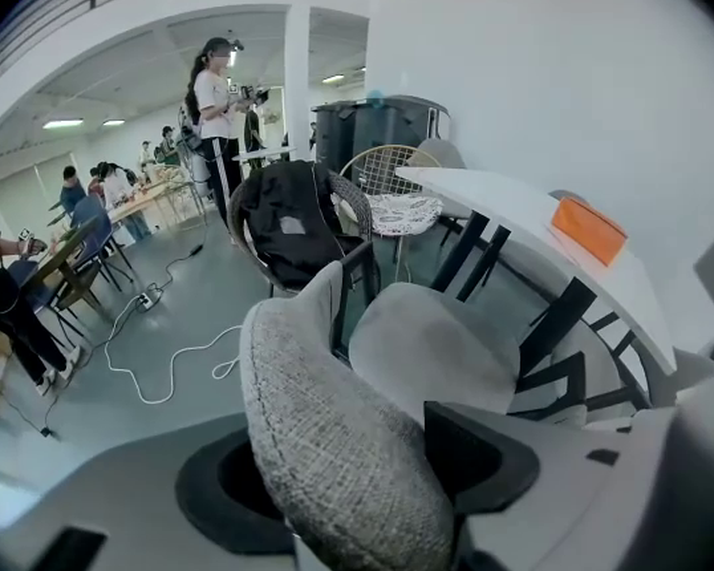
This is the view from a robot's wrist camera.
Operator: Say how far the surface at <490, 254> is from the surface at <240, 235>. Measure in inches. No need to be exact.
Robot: 40 inches
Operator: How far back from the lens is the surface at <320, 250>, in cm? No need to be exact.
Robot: 68 centimeters
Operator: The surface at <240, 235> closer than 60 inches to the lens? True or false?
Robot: true
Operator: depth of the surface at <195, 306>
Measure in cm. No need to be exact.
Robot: 107 centimeters
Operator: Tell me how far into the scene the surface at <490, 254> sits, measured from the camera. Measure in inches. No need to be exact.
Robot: 32 inches
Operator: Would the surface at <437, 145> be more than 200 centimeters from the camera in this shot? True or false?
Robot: false
